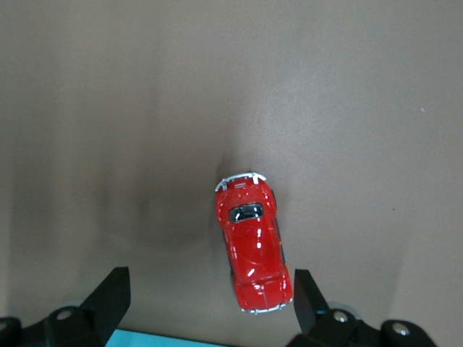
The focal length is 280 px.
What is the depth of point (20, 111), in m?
0.216
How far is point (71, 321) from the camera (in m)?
0.103
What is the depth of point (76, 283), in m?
0.237
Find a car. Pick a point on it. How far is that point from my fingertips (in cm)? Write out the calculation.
Where the fingertips would meet: at (214, 276), depth: about 16.4 cm
Car: at (244, 198), depth: about 19.9 cm
Ahead = object depth - fingertip depth = 19.9 - 16.4 = 3.5 cm
Right of the fingertips: about 1.9 cm
Down from the fingertips: about -4.3 cm
Distance = sqrt(ahead^2 + right^2 + down^2) = sqrt(3.5^2 + 1.9^2 + (-4.3)^2) = 5.9 cm
